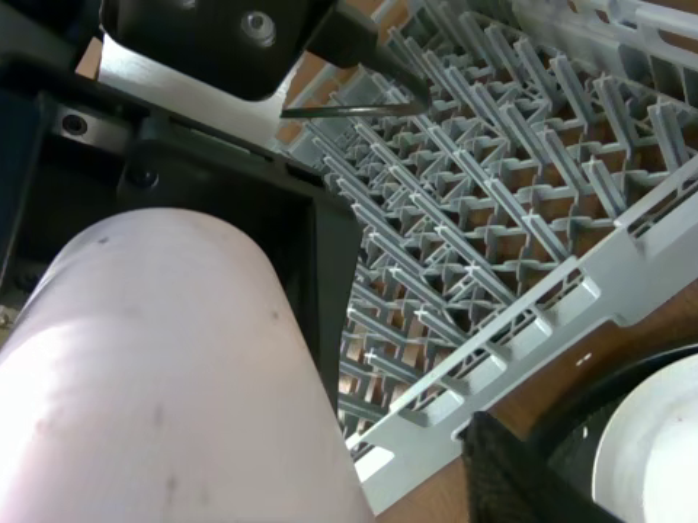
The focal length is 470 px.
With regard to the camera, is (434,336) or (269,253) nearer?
(269,253)

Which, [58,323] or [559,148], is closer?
[58,323]

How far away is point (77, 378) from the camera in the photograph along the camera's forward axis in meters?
0.07

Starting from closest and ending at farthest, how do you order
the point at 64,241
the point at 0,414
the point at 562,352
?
the point at 0,414
the point at 64,241
the point at 562,352

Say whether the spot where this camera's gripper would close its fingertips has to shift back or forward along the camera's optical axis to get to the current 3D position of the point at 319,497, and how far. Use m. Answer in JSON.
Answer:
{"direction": "back", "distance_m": 0.032}

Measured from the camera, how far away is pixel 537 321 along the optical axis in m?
0.32

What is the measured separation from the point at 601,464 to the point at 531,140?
0.28 meters

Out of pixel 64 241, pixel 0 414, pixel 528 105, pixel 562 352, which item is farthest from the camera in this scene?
pixel 528 105

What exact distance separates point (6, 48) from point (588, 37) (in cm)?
44.3

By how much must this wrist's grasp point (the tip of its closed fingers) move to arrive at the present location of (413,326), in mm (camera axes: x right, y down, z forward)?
(63, 29, 368)

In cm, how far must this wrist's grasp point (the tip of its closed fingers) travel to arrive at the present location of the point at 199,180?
8.1

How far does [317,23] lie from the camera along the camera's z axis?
117 millimetres

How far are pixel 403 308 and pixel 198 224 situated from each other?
363 millimetres

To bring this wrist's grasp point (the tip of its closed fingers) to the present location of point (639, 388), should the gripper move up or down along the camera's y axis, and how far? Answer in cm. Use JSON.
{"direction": "down", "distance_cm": 4.7}

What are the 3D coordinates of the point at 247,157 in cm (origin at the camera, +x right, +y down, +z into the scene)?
(-3.0, -3.1, 14.2)

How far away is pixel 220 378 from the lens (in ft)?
0.24

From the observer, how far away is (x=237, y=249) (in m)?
0.12

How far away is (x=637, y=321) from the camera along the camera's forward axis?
0.34 meters

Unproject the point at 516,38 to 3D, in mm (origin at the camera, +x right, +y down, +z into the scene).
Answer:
(188, -250, 522)

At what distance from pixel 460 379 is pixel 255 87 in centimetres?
27.0

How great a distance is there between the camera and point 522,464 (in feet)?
0.23

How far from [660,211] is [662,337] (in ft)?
0.31

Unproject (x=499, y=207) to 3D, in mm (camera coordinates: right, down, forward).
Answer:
(146, -53, 455)

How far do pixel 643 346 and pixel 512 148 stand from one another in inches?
9.21

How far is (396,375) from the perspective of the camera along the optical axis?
0.39 m

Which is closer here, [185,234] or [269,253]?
[185,234]

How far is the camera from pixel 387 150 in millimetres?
578
